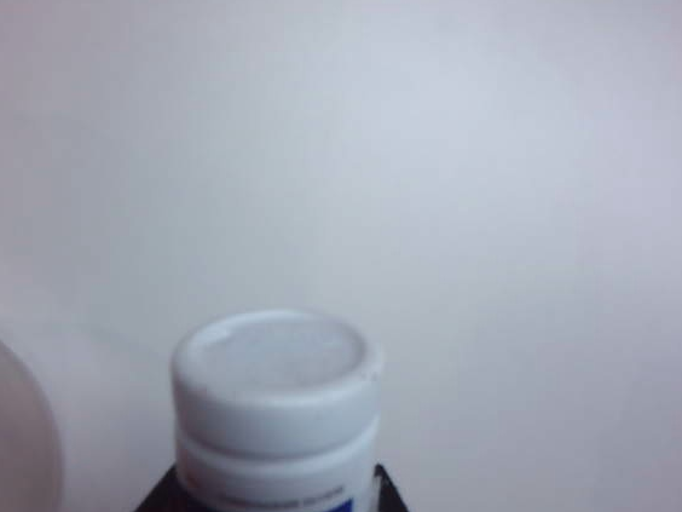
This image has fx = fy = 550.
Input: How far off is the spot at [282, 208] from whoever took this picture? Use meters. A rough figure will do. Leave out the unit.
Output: 0.25
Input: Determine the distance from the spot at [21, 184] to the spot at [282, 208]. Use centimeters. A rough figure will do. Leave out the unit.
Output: 12
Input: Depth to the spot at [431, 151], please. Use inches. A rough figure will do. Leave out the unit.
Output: 10
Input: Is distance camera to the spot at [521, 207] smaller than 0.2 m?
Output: No
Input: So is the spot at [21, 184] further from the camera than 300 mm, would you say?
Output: No
